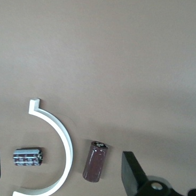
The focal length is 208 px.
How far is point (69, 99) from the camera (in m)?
0.371
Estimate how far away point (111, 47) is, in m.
0.355
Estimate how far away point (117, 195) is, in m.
0.359
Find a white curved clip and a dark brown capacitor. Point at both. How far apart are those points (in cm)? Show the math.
White curved clip: at (61, 137), depth ≈ 35.0 cm
Dark brown capacitor: at (94, 161), depth ≈ 34.4 cm
Gap across the image ≈ 6.6 cm
Depth gap = 35.0 - 34.4 = 0.6 cm
Straight-line distance = √(gap across the image² + depth gap²) = √(6.6² + 0.6²) = 6.6 cm
